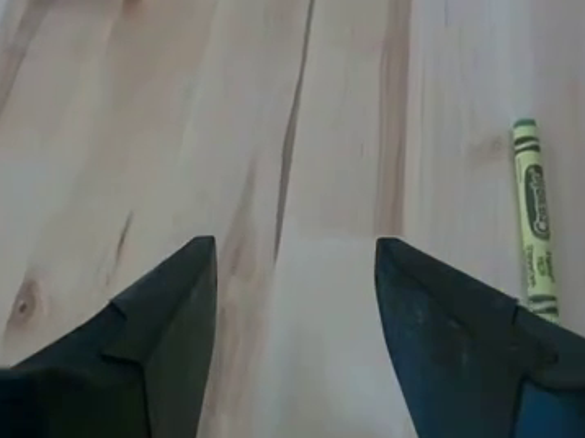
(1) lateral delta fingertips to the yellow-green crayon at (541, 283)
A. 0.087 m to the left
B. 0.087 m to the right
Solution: B.
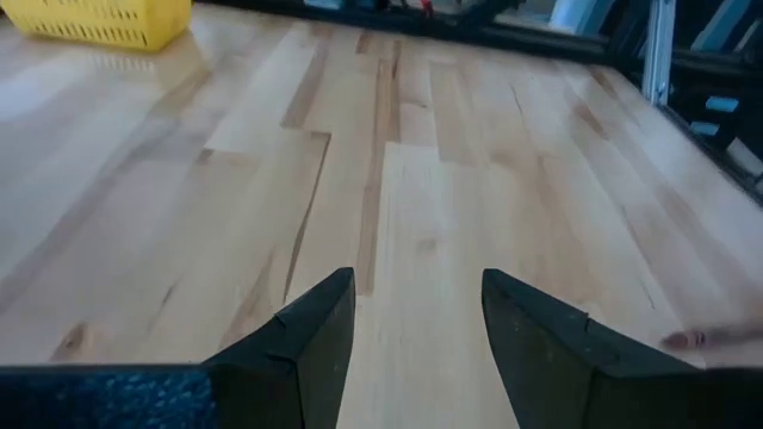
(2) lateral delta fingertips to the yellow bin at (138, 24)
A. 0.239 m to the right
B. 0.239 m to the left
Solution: B.
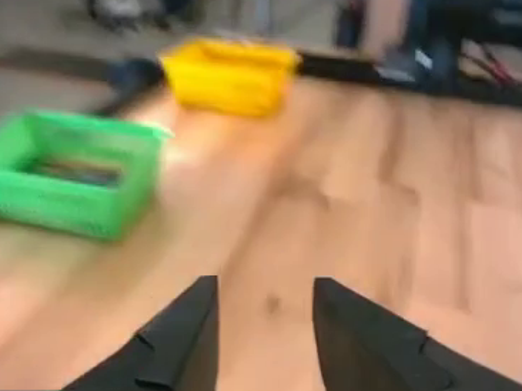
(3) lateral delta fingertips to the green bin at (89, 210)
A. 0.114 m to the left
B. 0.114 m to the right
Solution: A.
